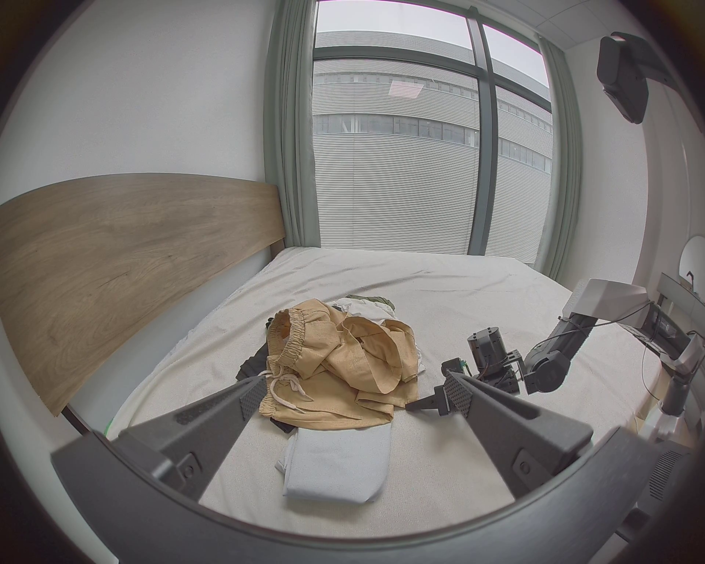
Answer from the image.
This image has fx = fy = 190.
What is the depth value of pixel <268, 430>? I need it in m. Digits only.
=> 0.260
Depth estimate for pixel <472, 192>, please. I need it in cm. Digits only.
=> 136.0
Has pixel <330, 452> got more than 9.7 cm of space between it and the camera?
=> yes
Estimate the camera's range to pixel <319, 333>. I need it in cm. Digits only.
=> 35.2
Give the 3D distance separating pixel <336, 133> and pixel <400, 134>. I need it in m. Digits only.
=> 0.486
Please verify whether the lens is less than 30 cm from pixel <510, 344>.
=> no
